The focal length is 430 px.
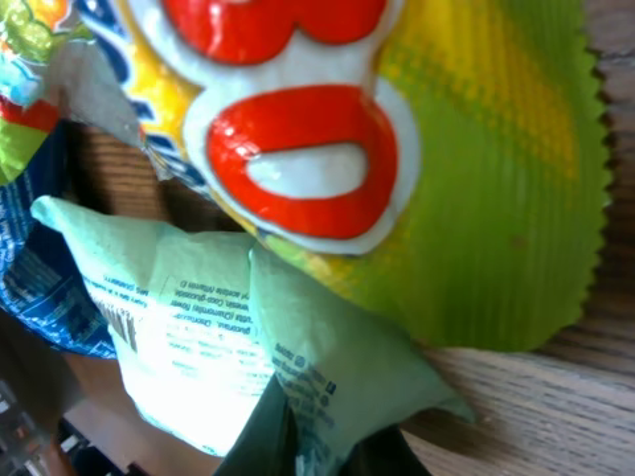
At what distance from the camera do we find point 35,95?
10.4 cm

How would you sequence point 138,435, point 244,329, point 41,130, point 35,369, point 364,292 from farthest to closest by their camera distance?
point 35,369 > point 138,435 > point 41,130 > point 244,329 > point 364,292

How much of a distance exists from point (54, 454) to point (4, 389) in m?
0.088

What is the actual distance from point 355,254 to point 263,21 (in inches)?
1.16

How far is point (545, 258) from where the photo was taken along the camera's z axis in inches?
2.28

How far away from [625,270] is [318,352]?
0.168 ft

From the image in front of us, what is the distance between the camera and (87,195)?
0.180 metres

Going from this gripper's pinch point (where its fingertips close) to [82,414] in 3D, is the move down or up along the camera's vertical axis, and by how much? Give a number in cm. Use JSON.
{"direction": "down", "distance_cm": 14.7}

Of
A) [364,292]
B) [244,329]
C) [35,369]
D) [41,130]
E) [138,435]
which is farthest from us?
[35,369]

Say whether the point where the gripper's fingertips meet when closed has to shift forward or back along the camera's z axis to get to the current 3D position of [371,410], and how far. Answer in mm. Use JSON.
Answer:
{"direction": "back", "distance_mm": 23}

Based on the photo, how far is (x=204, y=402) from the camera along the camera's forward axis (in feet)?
0.338

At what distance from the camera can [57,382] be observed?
0.399 metres

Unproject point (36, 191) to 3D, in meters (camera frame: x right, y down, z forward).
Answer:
(-0.096, -0.016, 0.146)

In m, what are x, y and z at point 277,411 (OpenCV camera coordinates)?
(-0.007, 0.029, 0.073)

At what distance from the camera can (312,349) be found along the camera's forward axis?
2.90 inches

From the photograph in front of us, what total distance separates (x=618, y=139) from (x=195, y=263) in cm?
8.4

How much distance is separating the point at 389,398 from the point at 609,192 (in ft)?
0.157

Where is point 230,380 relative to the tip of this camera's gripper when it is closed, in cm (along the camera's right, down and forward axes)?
(-2.0, -0.2, 0.3)

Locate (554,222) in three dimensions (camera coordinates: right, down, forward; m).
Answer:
(0.032, -0.002, 0.057)

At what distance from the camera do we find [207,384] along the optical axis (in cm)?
10.1

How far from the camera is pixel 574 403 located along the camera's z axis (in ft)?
0.272

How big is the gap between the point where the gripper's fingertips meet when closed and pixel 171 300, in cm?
4.0

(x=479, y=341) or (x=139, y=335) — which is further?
(x=139, y=335)

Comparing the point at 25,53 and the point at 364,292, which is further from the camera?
the point at 25,53

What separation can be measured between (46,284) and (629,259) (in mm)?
173

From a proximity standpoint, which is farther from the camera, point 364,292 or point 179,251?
point 179,251

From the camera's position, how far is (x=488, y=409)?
0.097 meters
